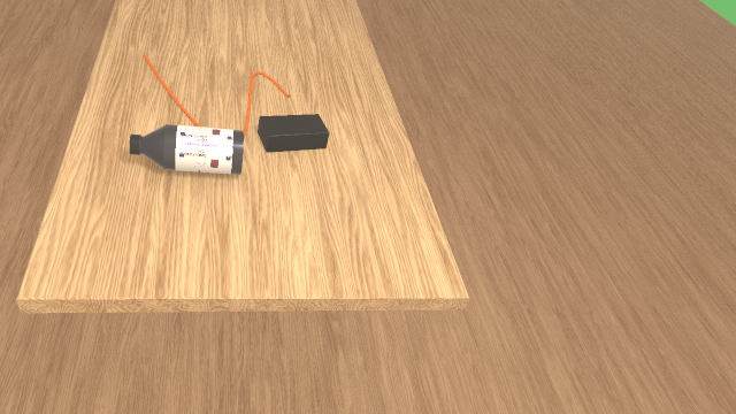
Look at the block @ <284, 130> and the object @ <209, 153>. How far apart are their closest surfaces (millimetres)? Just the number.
45
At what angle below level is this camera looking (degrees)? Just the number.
40
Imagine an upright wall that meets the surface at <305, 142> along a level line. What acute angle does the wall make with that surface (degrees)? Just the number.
0
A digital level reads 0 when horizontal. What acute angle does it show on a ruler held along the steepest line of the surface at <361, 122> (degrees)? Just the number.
0
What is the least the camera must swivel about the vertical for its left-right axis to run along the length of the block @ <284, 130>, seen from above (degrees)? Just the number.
23
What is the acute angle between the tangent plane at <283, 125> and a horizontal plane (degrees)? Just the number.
0
